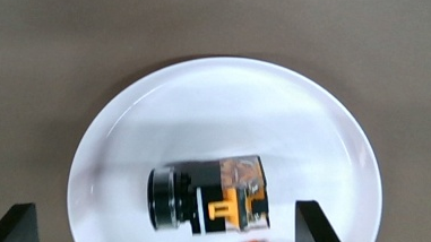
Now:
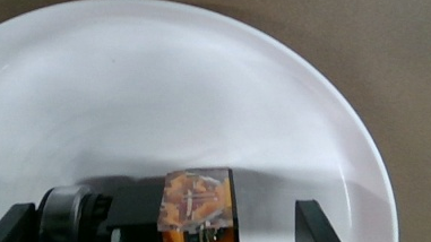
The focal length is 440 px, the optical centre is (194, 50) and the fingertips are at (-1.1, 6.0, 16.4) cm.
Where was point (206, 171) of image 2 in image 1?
[243, 157]
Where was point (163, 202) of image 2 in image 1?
[221, 174]
